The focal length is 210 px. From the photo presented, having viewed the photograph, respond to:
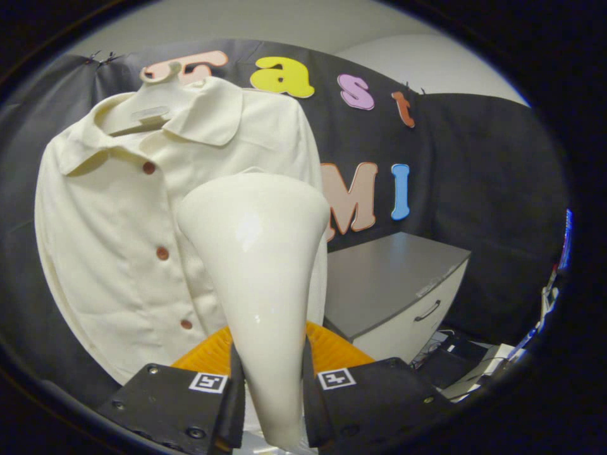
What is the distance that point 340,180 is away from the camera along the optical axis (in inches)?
28.03

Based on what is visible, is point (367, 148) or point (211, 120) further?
point (367, 148)

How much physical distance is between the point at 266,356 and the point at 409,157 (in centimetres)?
110.4

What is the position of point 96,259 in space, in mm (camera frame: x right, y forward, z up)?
(-226, 139, -38)

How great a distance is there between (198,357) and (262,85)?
753mm

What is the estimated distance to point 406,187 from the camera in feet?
3.033

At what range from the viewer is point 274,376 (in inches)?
3.20

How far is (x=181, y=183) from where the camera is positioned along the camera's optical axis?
0.176m

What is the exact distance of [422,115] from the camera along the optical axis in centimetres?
93.6

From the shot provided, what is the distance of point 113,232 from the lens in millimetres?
148

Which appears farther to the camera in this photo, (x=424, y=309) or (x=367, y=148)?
(x=367, y=148)

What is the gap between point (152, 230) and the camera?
168 mm

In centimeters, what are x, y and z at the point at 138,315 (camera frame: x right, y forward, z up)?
(-18.9, 16.4, -11.9)

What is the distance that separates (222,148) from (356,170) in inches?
25.24

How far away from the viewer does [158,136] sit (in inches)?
6.05

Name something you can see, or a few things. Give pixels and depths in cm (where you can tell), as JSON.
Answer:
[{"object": "steamer", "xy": [259, 278], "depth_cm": 9.9}, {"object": "hanger", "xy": [152, 104]}, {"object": "shirt", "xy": [117, 234], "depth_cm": 15.1}]

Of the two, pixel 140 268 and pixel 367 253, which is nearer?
pixel 140 268

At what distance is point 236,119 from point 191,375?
0.253 m
